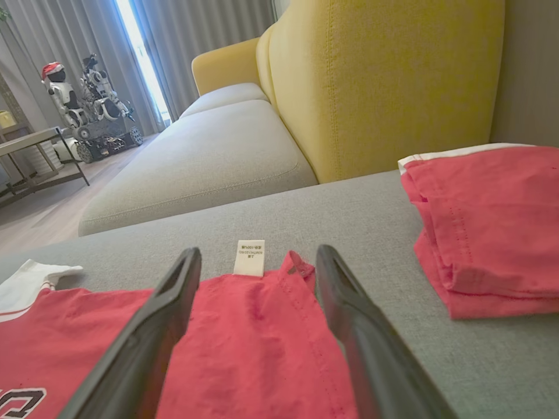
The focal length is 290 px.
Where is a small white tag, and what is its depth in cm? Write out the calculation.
Position in the image: (250, 248)
Edge pixels: (236, 257), (264, 258)
Size in the image = sqrt((264 - 236)**2 + (258 - 257)**2) = 28 px
Actual size ~ 2.6 cm
Distance from the camera = focal length * actual size / size in the image = 290 * 2.6 / 28 = 26.9 cm
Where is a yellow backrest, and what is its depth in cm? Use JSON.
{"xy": [379, 67], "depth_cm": 44.2}
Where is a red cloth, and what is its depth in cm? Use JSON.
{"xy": [522, 205], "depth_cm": 18.6}
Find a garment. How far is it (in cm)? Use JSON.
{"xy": [4, 359], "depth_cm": 23.3}
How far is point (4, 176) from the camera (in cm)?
246.0
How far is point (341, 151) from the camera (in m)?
0.526
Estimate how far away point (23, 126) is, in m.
2.644
